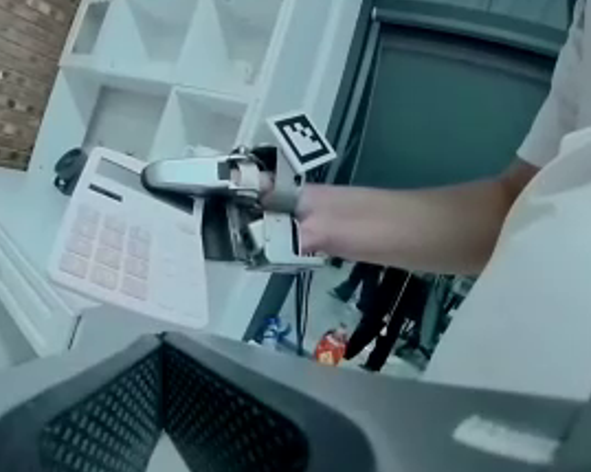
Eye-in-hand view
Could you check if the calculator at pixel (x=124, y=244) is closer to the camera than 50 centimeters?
Yes.
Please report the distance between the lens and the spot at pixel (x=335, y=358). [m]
Maybe 1.421 meters.
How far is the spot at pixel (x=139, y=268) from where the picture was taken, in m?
I'd say 0.224 meters.
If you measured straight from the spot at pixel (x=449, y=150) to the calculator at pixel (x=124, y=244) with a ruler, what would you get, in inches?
Approximately 57.1 inches.
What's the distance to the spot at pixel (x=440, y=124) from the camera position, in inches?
55.3 inches from the camera.
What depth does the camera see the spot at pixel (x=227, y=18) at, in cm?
It's about 95.1 centimeters away.
